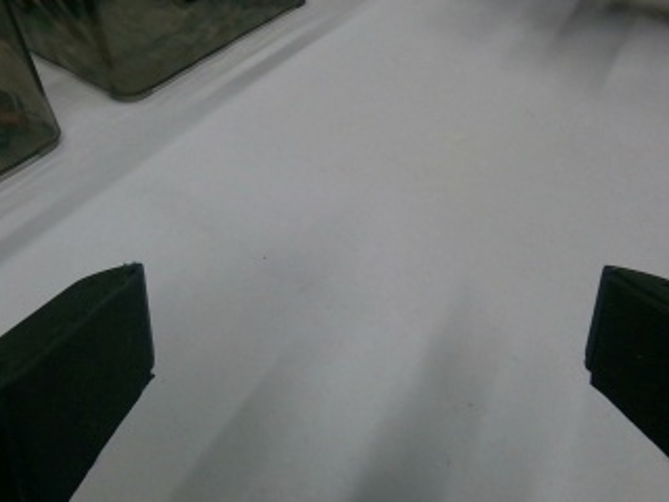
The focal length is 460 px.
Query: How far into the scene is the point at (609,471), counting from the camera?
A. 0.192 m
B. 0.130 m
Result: B.
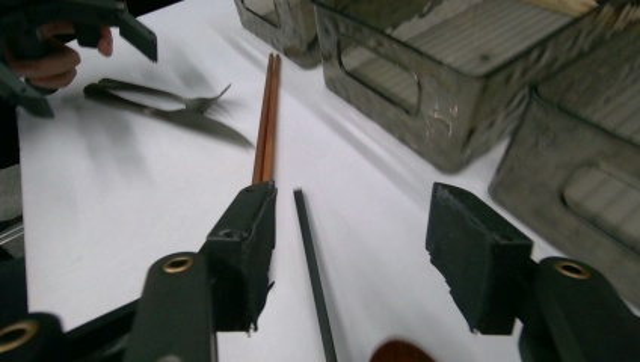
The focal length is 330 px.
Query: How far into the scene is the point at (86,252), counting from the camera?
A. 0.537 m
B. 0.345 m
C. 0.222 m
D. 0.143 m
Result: C.
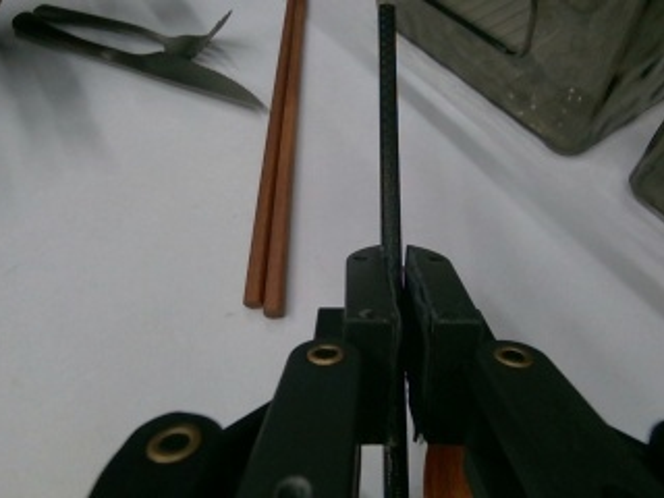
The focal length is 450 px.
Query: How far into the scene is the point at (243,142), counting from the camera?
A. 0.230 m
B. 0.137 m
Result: A.
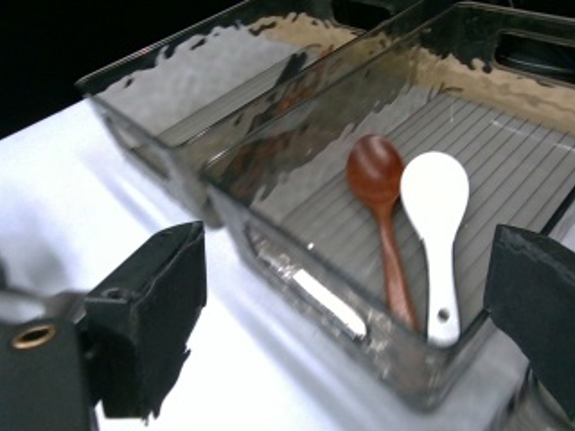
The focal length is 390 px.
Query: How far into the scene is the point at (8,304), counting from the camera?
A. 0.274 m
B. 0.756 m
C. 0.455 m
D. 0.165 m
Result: A.
